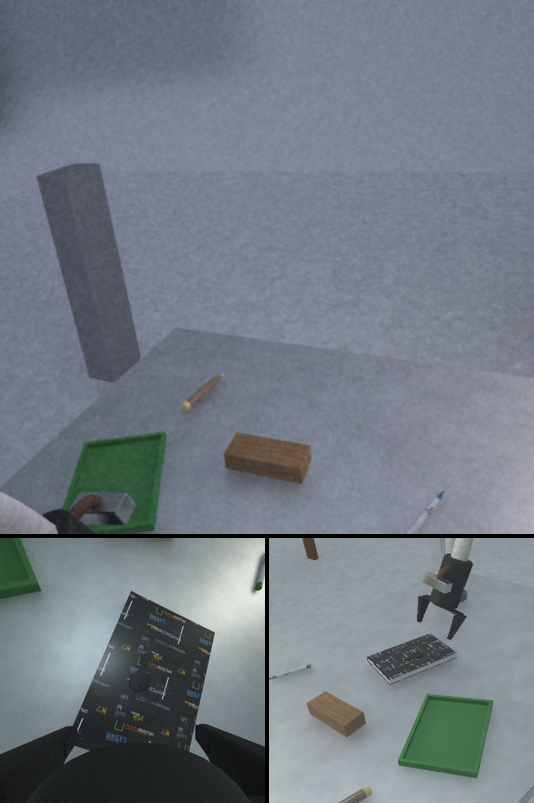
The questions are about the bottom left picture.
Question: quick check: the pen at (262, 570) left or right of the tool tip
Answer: The pen at (262, 570)? right.

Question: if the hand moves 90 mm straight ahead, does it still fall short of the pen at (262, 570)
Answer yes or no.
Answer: yes

